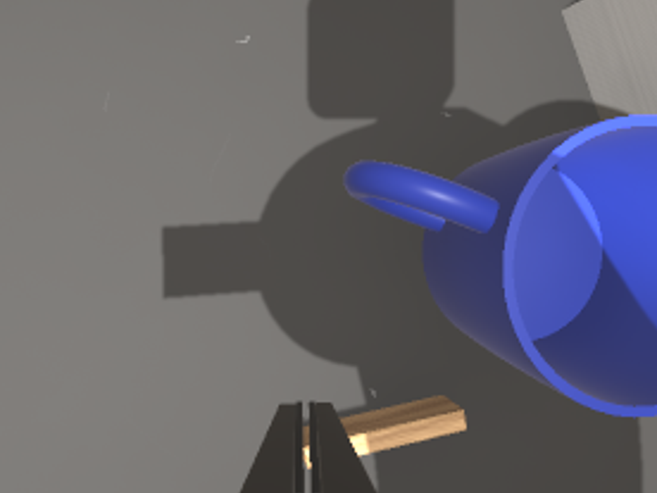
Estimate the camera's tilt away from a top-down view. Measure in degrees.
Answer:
13
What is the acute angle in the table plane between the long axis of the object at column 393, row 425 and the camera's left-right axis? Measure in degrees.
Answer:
10
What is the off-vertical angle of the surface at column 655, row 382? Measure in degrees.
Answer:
2
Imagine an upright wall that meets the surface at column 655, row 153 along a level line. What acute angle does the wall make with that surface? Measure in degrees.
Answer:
2
